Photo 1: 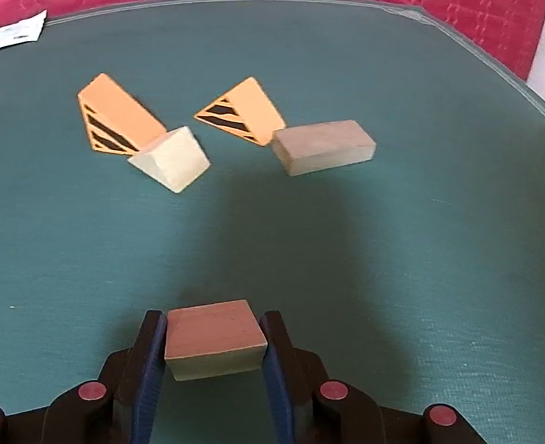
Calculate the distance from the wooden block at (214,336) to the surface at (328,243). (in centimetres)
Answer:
9.2
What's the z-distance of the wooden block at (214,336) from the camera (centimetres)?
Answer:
10.7
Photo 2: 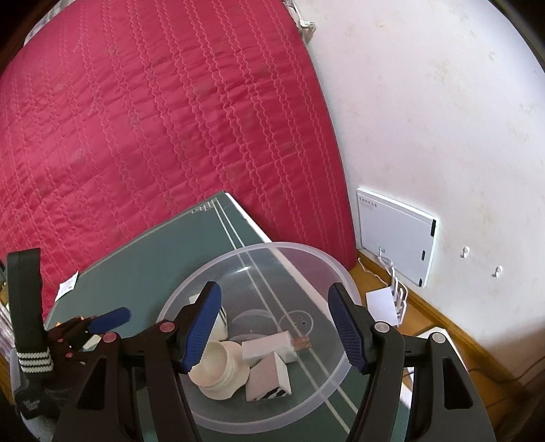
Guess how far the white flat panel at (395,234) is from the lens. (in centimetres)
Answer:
73.9
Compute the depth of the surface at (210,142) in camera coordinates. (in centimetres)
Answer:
62.5
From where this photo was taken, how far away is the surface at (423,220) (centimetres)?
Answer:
57.3
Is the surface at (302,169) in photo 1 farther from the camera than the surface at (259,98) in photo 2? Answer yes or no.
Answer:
no
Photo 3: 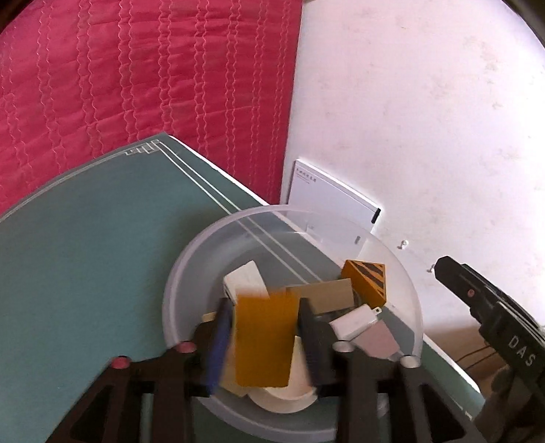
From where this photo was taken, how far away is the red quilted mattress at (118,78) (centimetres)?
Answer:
35.9
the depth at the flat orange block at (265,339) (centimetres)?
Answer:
9.3
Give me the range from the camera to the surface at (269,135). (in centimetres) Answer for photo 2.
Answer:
68.6
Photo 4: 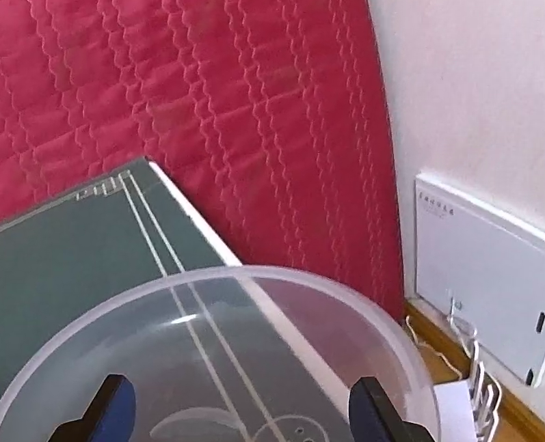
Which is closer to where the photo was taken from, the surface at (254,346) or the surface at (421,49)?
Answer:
surface at (254,346)
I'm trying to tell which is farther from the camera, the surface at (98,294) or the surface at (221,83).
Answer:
surface at (221,83)
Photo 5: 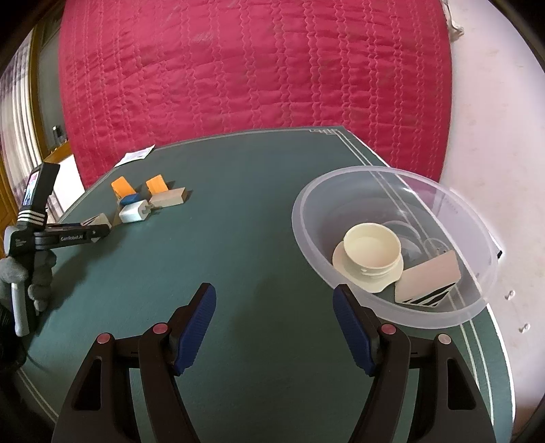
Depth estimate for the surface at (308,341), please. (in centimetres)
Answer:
13.2
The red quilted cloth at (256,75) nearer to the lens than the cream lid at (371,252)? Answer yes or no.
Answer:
no
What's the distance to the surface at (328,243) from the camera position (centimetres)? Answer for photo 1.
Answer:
18.3
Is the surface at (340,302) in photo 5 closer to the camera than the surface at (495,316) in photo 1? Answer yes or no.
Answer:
yes
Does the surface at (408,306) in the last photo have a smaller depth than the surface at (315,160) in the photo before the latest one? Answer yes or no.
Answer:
yes
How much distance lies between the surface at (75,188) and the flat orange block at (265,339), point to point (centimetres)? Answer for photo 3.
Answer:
44.2
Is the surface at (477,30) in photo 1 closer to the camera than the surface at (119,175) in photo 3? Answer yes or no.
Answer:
no
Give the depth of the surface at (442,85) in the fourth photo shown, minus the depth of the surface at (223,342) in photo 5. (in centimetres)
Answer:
58.0
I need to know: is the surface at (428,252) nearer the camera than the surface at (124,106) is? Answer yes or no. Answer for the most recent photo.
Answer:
yes
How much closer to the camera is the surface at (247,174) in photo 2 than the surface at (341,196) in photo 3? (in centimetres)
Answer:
12.2
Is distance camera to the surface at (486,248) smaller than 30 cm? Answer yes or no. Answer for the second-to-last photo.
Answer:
no
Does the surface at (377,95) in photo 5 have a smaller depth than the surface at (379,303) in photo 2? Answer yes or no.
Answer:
yes
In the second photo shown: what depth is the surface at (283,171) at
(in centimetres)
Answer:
75.2
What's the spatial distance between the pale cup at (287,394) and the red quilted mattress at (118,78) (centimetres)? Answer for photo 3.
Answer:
63.3
